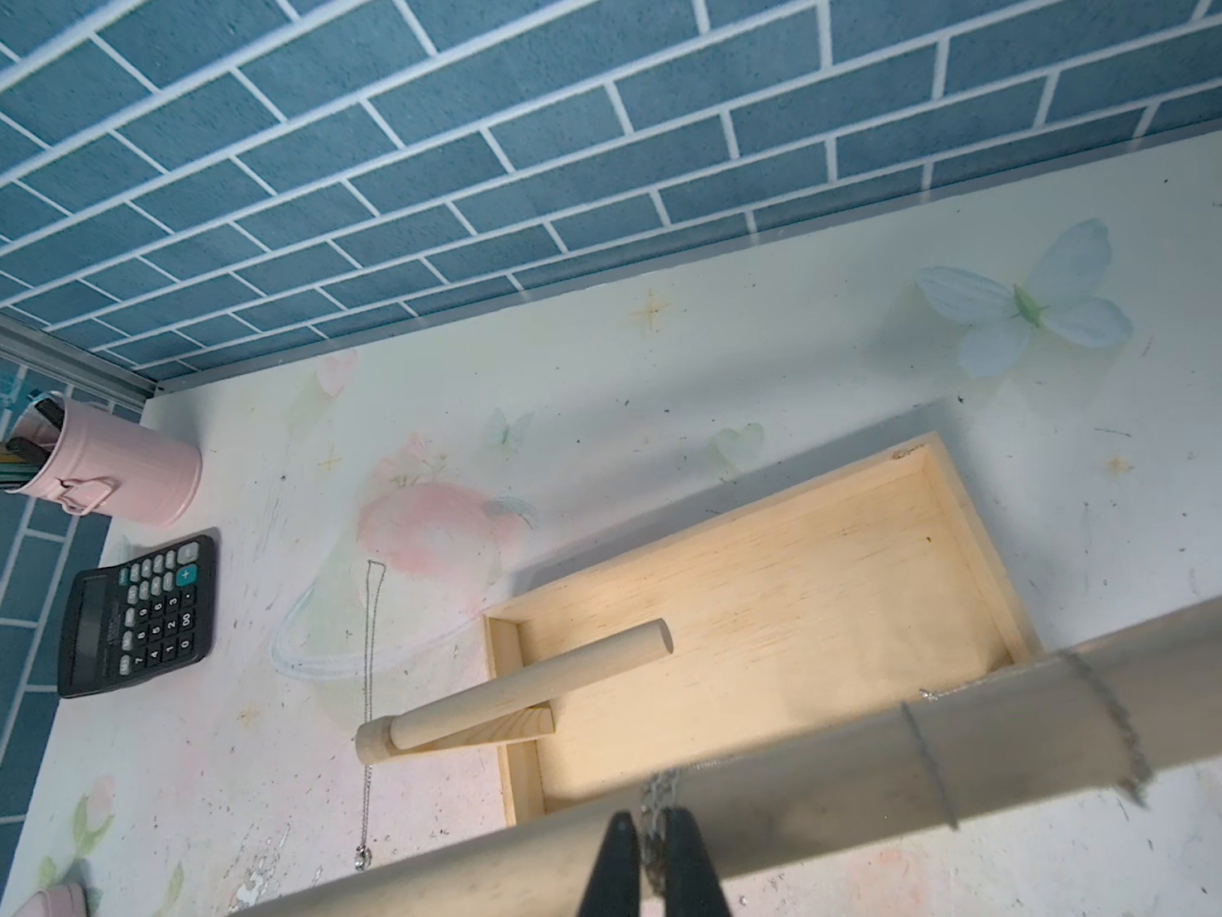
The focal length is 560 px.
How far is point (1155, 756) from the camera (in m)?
0.083
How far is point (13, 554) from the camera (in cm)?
60.5
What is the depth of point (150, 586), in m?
0.545
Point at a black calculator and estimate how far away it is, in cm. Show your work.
Location: (141, 608)
Opposite edges: (59, 643), (214, 594)
Size in the image = sqrt((214 - 59)^2 + (643 - 594)^2) = 163 px
Real size ≈ 15.7 cm
Distance = focal length * real size / size in the image = 560 * 15.7 / 163 = 53.9 cm
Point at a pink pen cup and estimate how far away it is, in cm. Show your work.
Location: (118, 470)
Opposite edges: (83, 514), (120, 418)
Size in the image = sqrt((120 - 83)^2 + (514 - 418)^2) = 103 px
Real size ≈ 9.3 cm
Distance = focal length * real size / size in the image = 560 * 9.3 / 103 = 50.6 cm
